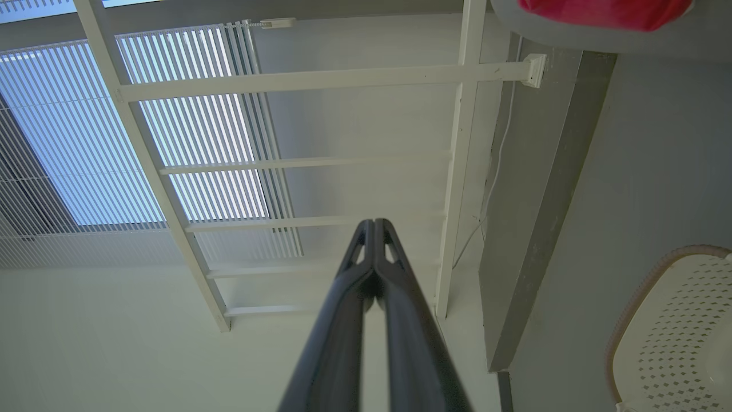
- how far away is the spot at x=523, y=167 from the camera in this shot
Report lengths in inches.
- 28.7 inches
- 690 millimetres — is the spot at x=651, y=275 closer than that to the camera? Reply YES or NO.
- YES
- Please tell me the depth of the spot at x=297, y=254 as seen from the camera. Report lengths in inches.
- 44.6 inches
